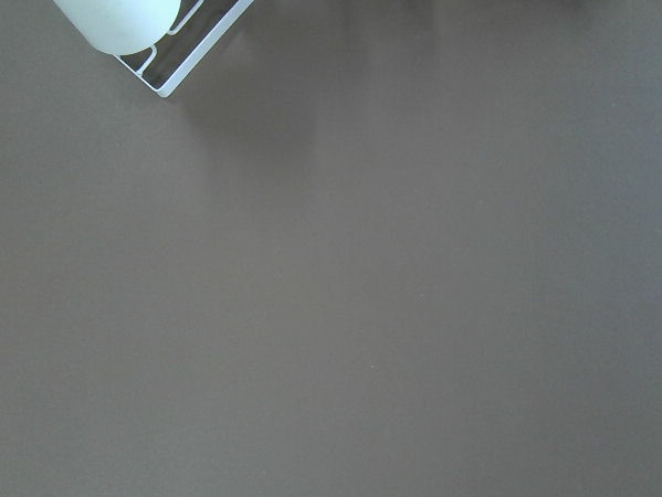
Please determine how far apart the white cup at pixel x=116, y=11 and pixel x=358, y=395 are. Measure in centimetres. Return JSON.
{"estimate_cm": 30.6}
